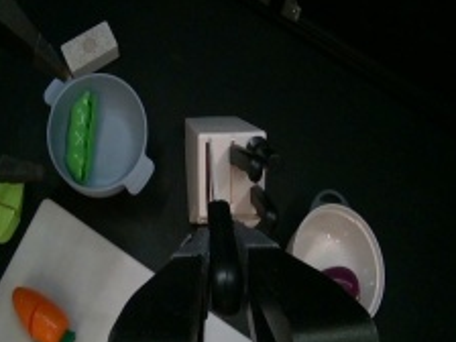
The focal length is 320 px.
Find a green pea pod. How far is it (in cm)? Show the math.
Pixel: (84, 115)
Edges: (67, 135), (93, 138)
Apparent span = √((93 - 67)² + (138 - 135)²) = 26 px
Physical span ≈ 3.3 cm
Distance = focal length · physical span / apparent span = 320 · 3.3 / 26 = 40.6 cm
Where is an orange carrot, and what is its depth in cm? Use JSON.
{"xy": [41, 318], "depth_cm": 35.9}
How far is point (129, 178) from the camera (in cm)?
39.0
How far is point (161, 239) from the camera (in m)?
0.433
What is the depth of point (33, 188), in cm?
42.9
